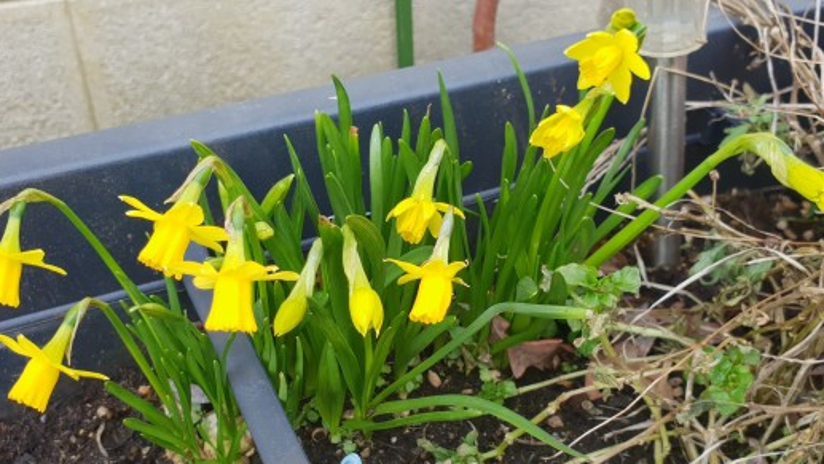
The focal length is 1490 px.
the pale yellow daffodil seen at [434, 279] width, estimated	0.038 m
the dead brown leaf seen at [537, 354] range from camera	0.890 m
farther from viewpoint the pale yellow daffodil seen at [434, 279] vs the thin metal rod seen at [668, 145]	the thin metal rod
